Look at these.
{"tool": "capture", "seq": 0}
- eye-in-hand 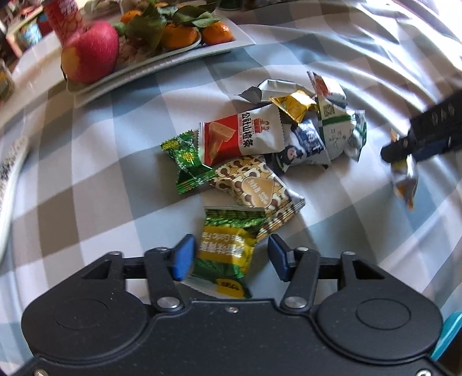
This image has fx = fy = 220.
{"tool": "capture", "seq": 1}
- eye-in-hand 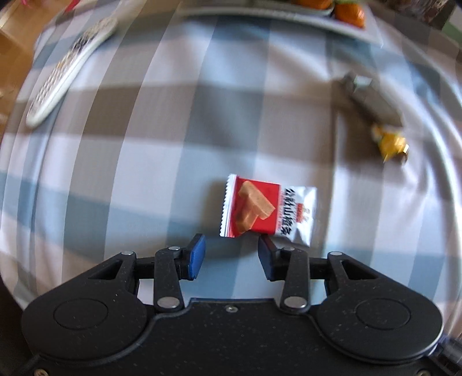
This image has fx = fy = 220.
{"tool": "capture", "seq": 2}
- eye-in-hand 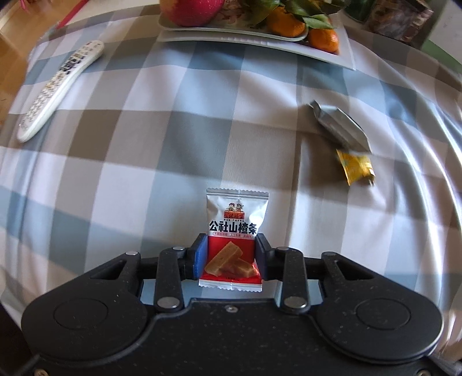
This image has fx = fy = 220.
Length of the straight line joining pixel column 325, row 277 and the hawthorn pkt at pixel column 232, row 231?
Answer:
About 6.7 cm.
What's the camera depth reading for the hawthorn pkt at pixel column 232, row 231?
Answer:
The depth is 13.5 cm.
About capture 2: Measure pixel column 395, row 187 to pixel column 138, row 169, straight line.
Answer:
About 27.1 cm, straight-line.
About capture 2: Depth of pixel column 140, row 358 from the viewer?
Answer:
Approximately 3.6 cm.
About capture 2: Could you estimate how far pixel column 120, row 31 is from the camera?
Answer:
23.7 cm or so.
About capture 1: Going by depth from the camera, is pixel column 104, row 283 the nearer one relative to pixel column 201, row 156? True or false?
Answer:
True
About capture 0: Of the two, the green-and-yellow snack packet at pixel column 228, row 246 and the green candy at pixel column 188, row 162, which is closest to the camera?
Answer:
The green-and-yellow snack packet is the nearer one.
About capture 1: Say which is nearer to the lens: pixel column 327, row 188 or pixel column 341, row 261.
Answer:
That's pixel column 341, row 261.
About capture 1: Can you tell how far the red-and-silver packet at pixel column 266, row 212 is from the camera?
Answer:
Depth: 14.7 cm.
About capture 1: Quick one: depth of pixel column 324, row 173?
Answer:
The depth is 16.8 cm.
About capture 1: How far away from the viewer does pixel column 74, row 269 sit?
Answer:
Close to 17.3 cm.
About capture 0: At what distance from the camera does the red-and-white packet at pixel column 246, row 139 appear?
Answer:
Depth: 17.1 cm.
